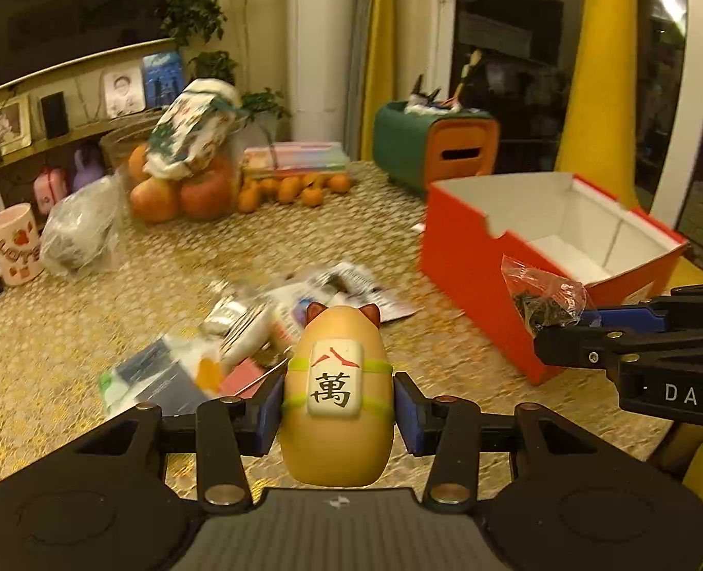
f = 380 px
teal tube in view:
No.
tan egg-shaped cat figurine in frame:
Yes.
